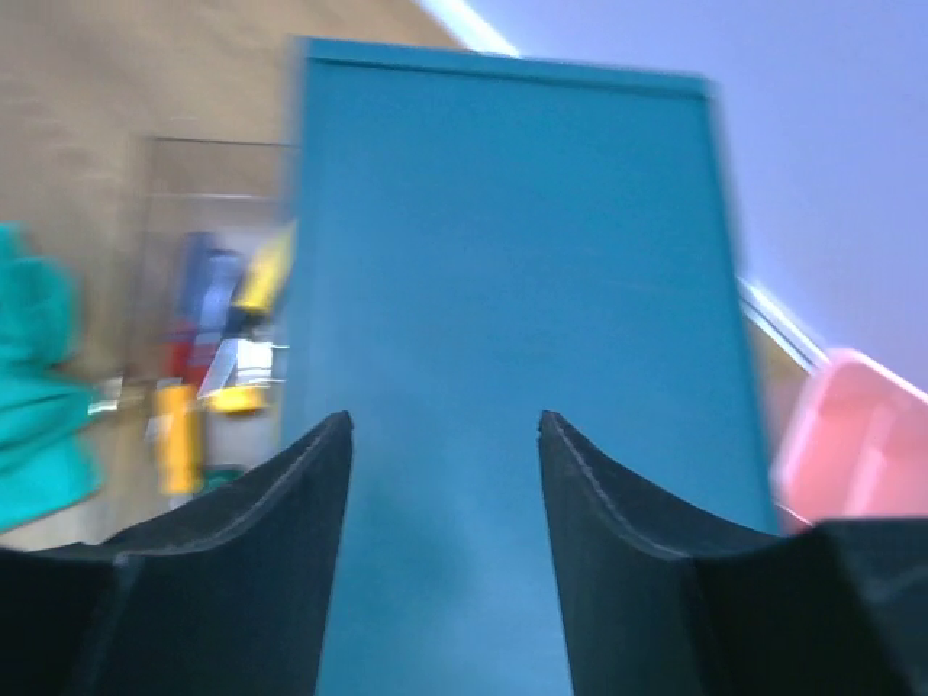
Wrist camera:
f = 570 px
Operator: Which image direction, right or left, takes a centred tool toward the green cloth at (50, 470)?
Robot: left
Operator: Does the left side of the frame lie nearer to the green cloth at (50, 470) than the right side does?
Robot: yes
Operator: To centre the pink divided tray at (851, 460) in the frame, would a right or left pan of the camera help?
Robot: right
